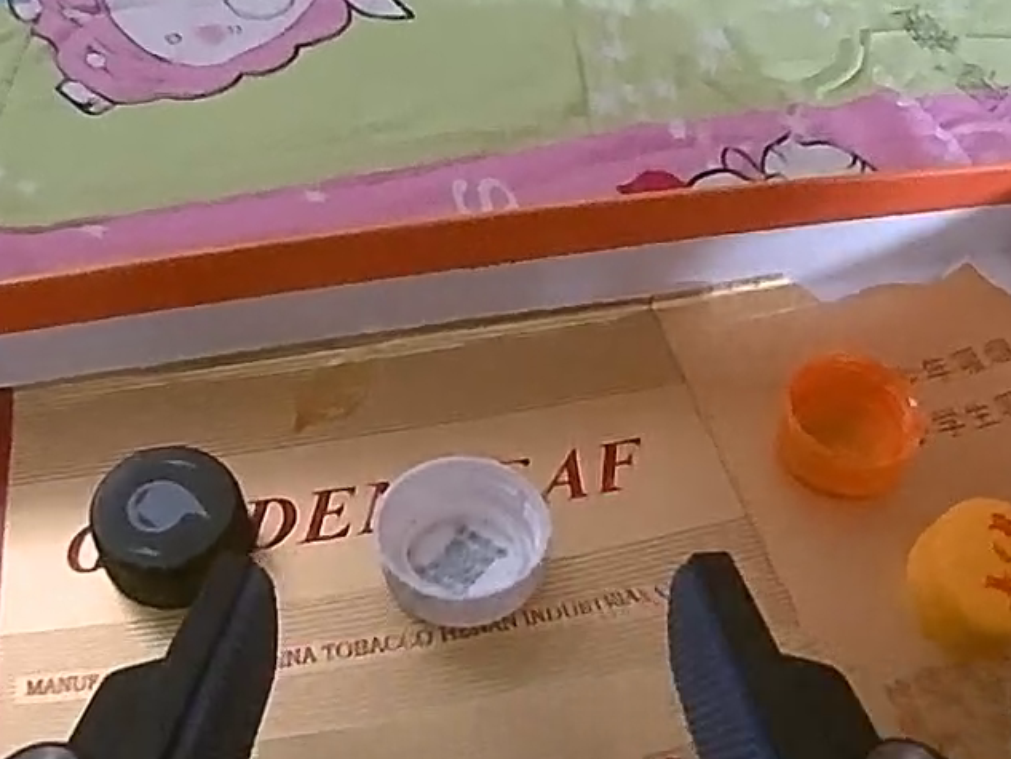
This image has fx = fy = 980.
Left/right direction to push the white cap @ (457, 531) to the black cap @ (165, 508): left.
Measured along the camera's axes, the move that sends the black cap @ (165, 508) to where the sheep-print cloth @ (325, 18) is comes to 0.8 centimetres to the right, 13.1 centimetres up and 13.0 centimetres forward.
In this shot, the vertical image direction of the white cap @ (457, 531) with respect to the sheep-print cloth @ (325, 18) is down.
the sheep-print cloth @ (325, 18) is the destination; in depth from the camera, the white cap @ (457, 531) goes farther
